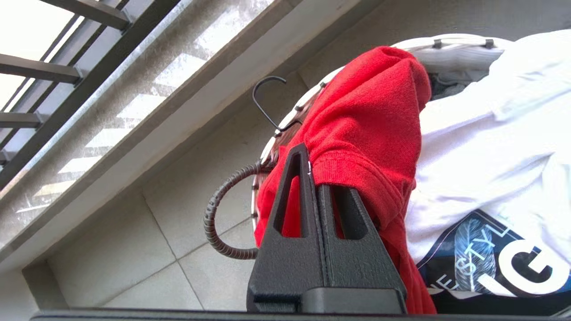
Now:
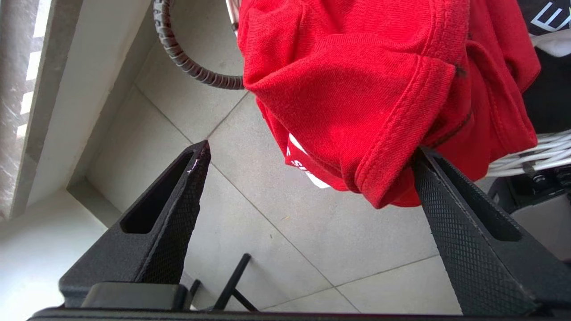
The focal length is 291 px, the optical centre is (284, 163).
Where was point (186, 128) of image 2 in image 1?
[173, 239]
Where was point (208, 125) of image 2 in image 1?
[195, 240]
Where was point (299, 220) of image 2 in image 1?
out of view
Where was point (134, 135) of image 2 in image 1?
[120, 231]
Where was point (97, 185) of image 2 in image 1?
[57, 270]
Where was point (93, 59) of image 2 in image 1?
[122, 174]
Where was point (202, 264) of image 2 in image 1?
out of view
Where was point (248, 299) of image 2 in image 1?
out of view
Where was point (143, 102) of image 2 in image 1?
[142, 206]
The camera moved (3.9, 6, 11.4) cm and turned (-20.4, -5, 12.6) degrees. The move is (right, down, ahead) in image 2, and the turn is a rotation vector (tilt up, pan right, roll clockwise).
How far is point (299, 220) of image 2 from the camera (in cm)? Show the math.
Same point in image 1: out of view, so can't triangulate
Estimated depth ~ 81.4 cm
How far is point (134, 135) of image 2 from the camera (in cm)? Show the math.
Same point in image 1: (120, 231)
Lens distortion: small
Corrected for the turn = (120, 231) rotated by (20.4, 5, -12.6) degrees = (163, 155)
Parallax in x = 163 - 134 = 29 px
Pixels from centre = 163 - 284 = -121 px
Depth = (focal length * move right - pixels from centre * move ahead) / parallax = (291 * 3.9 - (-121) * 11.4) / 29 = (1134.9 - (-1379.4)) / 29 = 2514.3 / 29 = 86.7 cm
